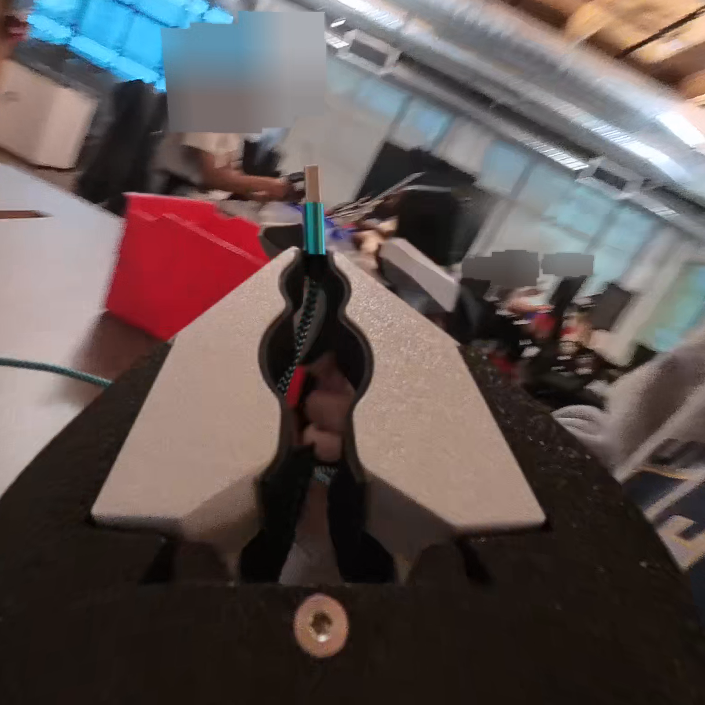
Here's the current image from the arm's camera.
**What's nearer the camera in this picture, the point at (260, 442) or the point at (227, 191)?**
That's the point at (260, 442).

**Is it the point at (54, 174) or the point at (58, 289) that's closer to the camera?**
The point at (58, 289), I think.

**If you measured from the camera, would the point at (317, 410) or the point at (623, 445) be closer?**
The closer one is the point at (317, 410).

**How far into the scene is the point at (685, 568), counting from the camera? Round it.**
About 24 centimetres.

